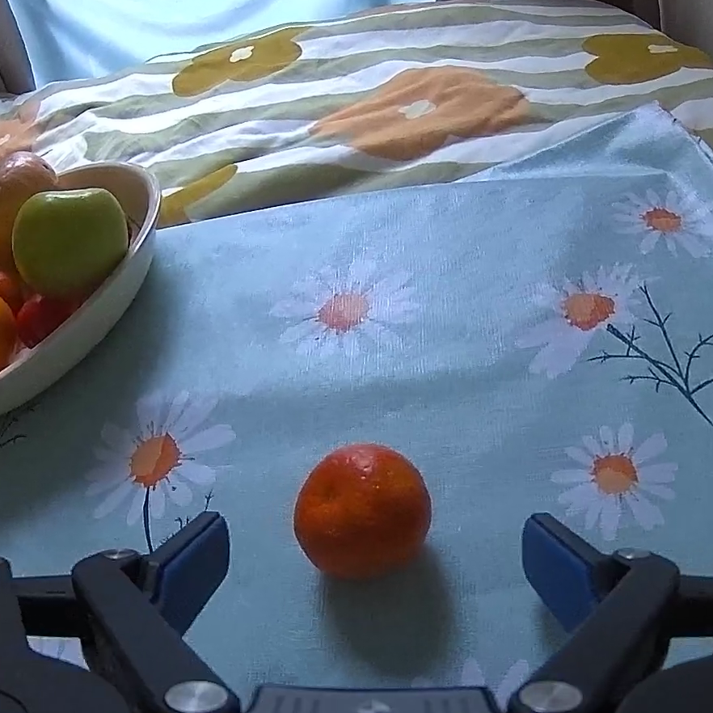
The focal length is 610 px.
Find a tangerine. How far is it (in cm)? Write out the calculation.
Position in the image: (364, 508)
Opposite edges: (293, 511), (432, 511)
Size in the image = 432 - 293 = 139 px
Actual size ~ 3.8 cm
Depth = focal length * actual size / size in the image = 610 * 3.8 / 139 = 16.7 cm
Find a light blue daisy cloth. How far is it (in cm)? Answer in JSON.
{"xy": [526, 385], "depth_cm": 20.5}
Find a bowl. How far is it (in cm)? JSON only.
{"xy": [80, 343], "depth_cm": 23.6}
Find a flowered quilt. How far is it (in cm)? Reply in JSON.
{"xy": [364, 85], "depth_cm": 82.8}
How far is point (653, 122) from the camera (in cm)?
28.8
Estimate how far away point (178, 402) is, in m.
0.232
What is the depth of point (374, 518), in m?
0.152
